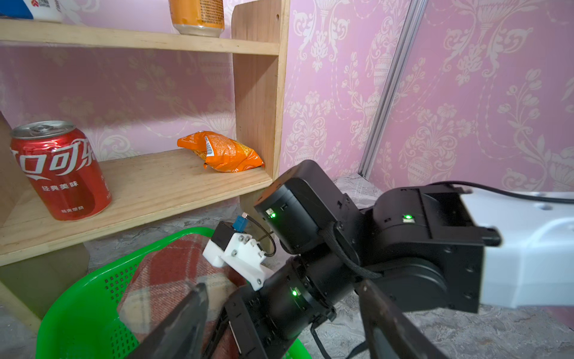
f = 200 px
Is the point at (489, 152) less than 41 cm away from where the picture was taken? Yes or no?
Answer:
no
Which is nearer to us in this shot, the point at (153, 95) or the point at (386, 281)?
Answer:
the point at (386, 281)
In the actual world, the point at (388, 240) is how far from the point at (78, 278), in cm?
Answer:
57.3 cm
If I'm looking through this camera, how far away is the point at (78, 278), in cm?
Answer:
40.4 cm
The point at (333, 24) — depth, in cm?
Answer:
55.1 cm
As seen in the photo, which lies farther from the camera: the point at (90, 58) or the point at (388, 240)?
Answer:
the point at (90, 58)
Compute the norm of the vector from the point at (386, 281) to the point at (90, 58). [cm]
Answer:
56.4 cm
